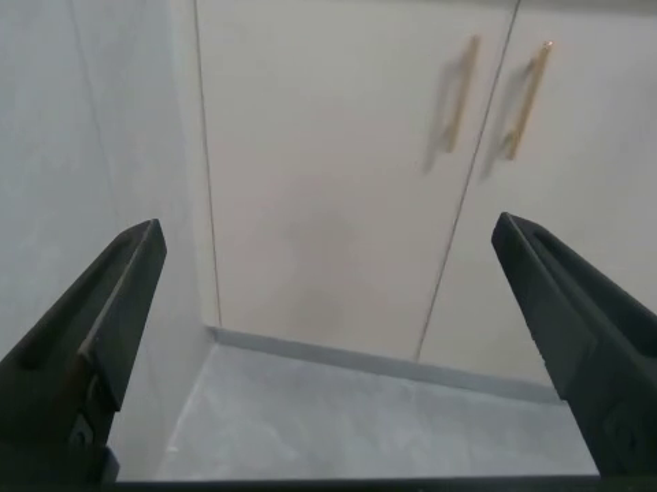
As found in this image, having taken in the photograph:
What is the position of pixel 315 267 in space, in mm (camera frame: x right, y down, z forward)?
(-23, 35, 753)

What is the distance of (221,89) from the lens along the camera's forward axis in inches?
23.43

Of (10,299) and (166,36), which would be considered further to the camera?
(166,36)

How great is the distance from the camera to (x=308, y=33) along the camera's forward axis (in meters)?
0.54

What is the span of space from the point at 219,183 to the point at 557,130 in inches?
18.42

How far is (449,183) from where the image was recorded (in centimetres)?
63.3

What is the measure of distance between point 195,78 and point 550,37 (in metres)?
0.43

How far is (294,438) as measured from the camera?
84.3cm

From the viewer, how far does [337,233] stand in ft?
2.31

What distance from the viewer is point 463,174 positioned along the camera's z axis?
62.2 centimetres

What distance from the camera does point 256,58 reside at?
0.56 m

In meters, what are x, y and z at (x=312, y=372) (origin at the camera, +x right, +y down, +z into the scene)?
(-0.035, 0.273, 0.964)

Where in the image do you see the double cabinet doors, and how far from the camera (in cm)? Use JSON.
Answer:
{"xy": [479, 178], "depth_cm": 62.3}

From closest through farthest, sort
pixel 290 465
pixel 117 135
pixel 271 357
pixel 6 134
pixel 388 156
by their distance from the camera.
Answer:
pixel 6 134
pixel 117 135
pixel 388 156
pixel 290 465
pixel 271 357

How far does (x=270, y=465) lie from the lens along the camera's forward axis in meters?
0.80

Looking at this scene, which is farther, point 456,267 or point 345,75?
point 456,267

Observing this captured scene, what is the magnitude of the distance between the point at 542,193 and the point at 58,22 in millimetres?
608

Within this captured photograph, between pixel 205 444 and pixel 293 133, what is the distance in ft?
1.93
